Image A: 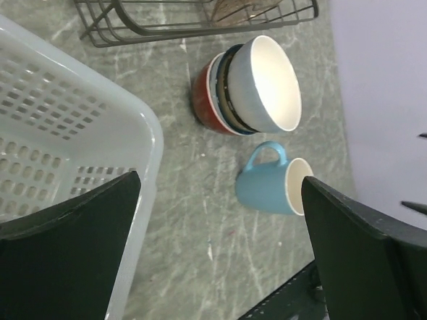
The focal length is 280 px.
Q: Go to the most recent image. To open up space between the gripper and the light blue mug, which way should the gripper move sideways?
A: Left.
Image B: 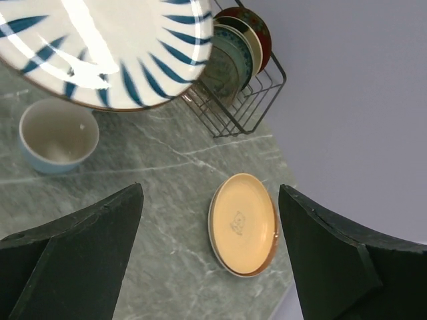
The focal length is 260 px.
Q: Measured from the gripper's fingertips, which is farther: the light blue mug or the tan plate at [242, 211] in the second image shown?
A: The tan plate.
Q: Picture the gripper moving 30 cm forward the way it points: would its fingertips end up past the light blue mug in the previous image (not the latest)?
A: Yep.
